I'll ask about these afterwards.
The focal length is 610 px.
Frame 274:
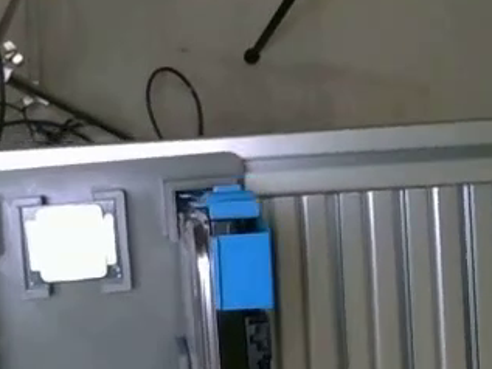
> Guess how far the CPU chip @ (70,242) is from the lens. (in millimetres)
~338 mm.
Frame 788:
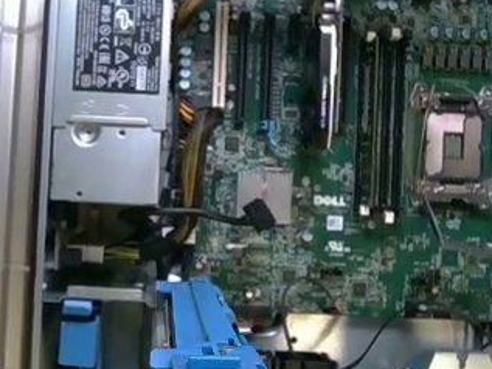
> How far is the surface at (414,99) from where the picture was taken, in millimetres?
~529 mm.
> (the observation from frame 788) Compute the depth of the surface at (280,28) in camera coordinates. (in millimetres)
~515 mm.
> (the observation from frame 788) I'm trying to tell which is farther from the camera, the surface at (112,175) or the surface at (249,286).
The surface at (249,286).
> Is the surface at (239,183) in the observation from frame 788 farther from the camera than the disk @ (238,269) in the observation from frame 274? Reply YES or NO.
YES.
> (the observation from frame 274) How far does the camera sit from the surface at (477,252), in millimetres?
~395 mm.
